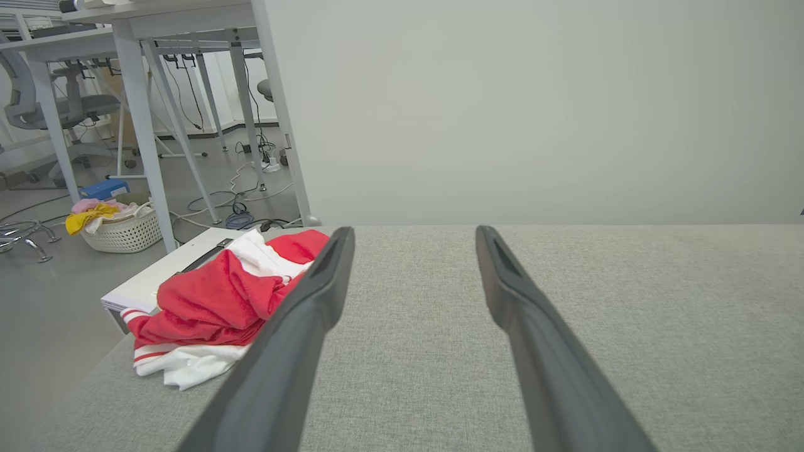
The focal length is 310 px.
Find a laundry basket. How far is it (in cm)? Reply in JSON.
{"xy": [129, 234], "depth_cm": 110.9}
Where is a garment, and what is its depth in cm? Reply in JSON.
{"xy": [76, 220], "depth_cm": 104.7}
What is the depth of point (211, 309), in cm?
26.2
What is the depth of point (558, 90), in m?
0.57
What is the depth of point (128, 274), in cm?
104.3
